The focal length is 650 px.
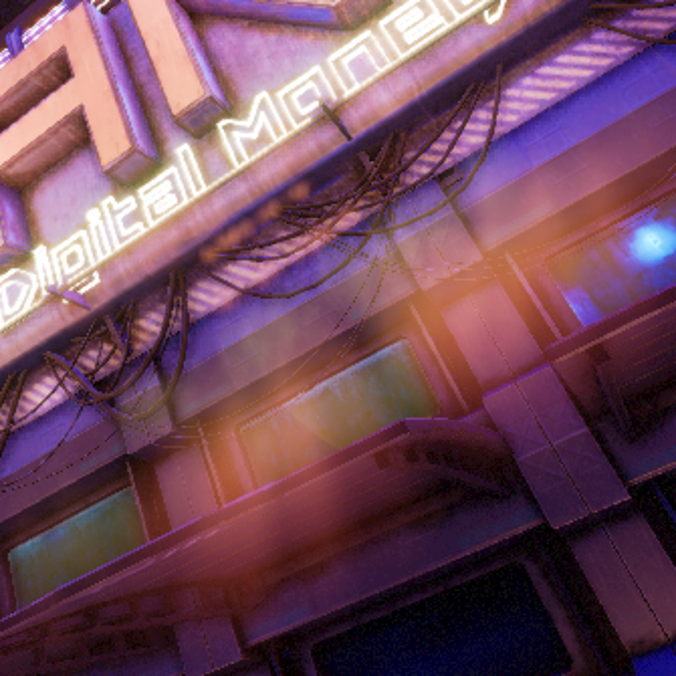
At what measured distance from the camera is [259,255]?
9303 millimetres

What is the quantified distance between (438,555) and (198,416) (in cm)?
381

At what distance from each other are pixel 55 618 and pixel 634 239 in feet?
25.2

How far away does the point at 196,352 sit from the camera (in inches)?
384

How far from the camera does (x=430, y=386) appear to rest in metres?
9.15

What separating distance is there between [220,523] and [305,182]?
18.0 feet

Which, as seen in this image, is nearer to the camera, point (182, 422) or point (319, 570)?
point (319, 570)

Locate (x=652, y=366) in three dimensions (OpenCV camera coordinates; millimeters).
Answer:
(2897, 206, 6506)

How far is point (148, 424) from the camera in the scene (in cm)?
910

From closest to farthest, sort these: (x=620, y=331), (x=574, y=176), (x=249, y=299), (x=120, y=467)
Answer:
(x=620, y=331) → (x=574, y=176) → (x=249, y=299) → (x=120, y=467)

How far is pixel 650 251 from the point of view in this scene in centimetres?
840

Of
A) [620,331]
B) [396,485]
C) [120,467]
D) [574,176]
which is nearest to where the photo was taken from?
[620,331]

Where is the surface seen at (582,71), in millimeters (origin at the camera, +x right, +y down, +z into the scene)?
(3017, -3340, 7995)

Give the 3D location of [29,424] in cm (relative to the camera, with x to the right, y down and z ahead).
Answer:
(-524, 144, 1076)

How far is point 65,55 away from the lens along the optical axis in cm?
968

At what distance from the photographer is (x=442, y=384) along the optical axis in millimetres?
8914

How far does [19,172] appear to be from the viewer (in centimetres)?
984

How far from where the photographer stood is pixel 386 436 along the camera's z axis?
4.15 metres

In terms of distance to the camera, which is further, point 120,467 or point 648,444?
point 120,467

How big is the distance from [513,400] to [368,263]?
257cm

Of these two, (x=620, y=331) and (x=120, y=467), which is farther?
(x=120, y=467)

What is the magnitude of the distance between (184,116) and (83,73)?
7.49 feet

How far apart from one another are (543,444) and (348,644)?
3745 millimetres
